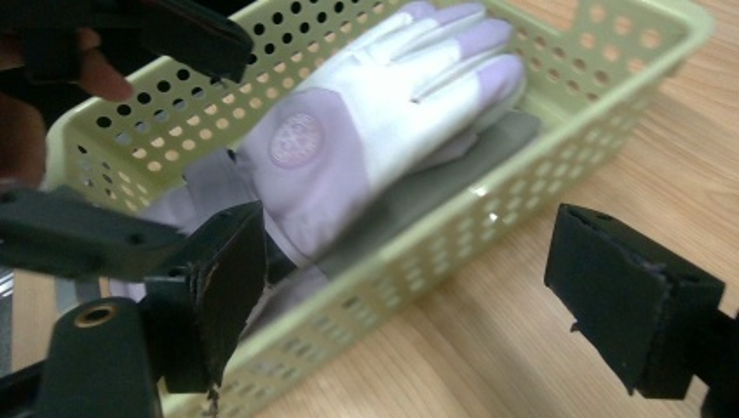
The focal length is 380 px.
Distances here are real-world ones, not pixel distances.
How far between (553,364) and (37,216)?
20.2cm

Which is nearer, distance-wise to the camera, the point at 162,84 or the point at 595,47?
the point at 595,47

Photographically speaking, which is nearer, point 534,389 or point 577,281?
point 577,281

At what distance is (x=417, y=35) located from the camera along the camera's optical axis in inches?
8.17

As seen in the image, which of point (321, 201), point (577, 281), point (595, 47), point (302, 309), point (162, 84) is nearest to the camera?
point (577, 281)

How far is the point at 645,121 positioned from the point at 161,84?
31.5cm

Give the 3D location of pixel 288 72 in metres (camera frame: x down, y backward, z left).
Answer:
(-0.109, -0.298, 0.063)

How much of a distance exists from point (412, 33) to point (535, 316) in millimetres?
164

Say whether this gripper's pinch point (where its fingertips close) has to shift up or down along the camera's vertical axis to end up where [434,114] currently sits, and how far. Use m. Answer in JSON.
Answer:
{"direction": "up", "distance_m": 0.053}

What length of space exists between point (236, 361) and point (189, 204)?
11.0cm

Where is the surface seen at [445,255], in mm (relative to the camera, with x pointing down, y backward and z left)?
(22, -181, -37)

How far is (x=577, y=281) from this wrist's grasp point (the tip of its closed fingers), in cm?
4.8

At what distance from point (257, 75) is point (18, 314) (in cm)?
23.3

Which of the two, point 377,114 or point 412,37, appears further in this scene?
point 412,37

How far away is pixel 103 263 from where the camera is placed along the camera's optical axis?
0.083m

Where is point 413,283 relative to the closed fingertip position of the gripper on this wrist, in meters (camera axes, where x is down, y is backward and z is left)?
(0.027, -0.071, -0.013)

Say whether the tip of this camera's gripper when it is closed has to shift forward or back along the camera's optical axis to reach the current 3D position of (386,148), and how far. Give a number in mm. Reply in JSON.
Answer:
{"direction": "forward", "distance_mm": 63}

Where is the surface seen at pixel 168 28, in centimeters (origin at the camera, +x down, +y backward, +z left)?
(-7.1, -14.7, 7.8)

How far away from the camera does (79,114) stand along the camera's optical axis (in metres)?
0.232

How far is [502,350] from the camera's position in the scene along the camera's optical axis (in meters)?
0.186

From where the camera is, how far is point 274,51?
0.282 metres

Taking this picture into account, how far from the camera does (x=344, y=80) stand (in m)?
0.200

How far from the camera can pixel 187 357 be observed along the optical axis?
63 millimetres

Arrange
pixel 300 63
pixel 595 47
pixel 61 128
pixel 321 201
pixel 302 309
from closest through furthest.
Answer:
1. pixel 302 309
2. pixel 321 201
3. pixel 595 47
4. pixel 61 128
5. pixel 300 63

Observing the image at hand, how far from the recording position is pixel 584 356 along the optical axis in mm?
177

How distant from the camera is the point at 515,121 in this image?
22.4cm

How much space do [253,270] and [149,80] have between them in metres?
0.222
